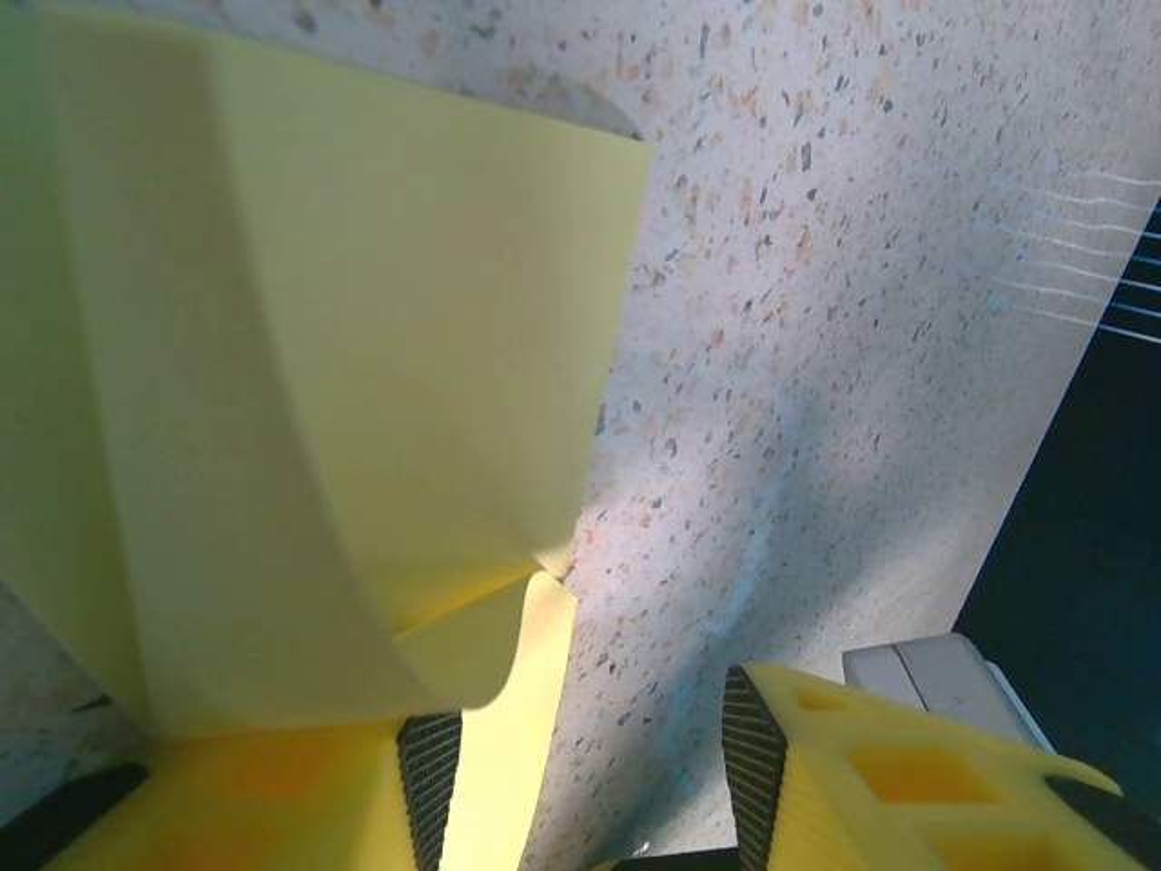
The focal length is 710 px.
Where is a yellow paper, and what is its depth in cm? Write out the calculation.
Pixel: (320, 313)
Edges: (203, 733), (328, 64)
Apparent size = √((328 − 203)² + (733 − 64)²) = 681 px
Actual size ≈ 6.2 cm
Distance from the camera = focal length × actual size ÷ apparent size = 710 × 6.2 ÷ 681 = 6.5 cm
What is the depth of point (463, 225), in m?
0.069
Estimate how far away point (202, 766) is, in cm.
6.3
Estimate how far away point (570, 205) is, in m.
0.079
